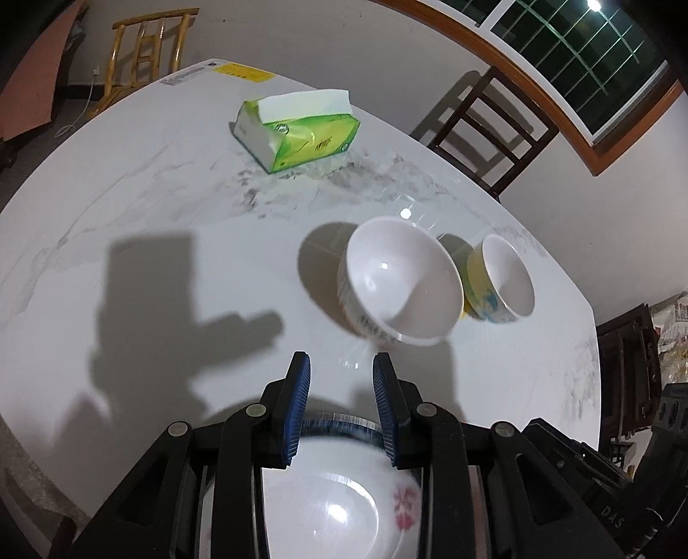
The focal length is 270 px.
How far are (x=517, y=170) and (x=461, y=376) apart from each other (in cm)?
92.3

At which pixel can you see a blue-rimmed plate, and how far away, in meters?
(336, 508), 0.157 meters

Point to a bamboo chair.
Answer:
(142, 56)

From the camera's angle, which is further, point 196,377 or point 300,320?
point 300,320

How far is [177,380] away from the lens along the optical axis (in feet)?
0.542

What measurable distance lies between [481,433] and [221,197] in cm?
28.4

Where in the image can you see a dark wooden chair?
(493,134)

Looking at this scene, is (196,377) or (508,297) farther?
(508,297)

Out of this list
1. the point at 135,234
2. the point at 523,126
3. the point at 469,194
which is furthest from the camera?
the point at 523,126

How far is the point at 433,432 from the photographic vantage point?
0.064 meters

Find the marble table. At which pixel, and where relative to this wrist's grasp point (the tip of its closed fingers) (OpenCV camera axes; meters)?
[151, 258], offset (-0.171, -0.065, 0.061)

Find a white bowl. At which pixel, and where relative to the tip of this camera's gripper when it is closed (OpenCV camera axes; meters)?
(398,288), offset (0.060, -0.039, 0.148)

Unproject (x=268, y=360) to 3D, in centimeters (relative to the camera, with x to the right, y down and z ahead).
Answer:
(-5.9, 5.4, 20.0)

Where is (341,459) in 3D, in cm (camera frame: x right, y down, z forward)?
(-0.1, 11.6, 15.9)

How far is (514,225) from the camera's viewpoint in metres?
0.487

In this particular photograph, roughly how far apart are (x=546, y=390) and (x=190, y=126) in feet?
2.221

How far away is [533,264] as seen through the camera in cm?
45.6

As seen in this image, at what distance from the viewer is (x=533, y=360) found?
1.087ft

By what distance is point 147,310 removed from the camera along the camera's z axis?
175 millimetres

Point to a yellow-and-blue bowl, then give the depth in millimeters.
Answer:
(501,280), 334 millimeters

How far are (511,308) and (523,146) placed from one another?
0.940 meters

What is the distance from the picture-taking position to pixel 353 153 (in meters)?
0.354

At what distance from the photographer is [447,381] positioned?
255 millimetres
